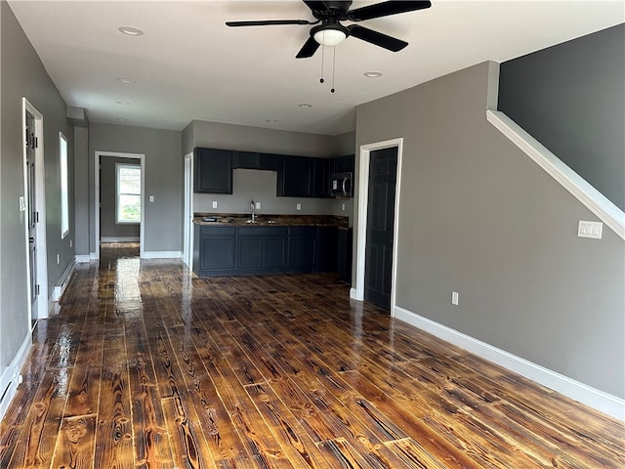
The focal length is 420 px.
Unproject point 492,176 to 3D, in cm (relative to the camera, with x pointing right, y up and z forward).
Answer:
(153, 49, 357)

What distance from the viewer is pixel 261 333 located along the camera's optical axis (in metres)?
4.02

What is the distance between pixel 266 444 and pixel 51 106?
14.7 ft

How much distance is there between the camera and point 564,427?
253cm

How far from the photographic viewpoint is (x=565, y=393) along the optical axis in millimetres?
2971

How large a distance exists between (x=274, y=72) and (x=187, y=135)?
12.7 ft

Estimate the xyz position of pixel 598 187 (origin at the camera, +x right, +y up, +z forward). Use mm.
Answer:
(2311, 383, 3404)

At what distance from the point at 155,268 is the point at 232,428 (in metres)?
5.47

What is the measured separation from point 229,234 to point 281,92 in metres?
2.75

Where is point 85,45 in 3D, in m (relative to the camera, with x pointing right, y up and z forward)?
(-1.91, 1.59, 3.54)

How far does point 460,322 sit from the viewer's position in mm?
3889

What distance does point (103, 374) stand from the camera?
300cm

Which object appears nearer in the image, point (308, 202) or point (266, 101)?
point (266, 101)

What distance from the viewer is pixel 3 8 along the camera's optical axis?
8.82 feet

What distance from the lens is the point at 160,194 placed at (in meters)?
8.28

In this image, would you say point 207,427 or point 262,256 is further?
point 262,256

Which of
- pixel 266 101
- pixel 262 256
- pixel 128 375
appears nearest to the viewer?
pixel 128 375

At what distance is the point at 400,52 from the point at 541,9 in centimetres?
107

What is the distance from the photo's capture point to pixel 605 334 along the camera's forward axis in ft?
9.12

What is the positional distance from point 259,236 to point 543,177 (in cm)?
474

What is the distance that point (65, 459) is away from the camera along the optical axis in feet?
6.72

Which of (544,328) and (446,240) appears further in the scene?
(446,240)

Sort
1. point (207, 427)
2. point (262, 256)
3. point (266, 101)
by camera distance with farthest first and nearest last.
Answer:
point (262, 256) → point (266, 101) → point (207, 427)
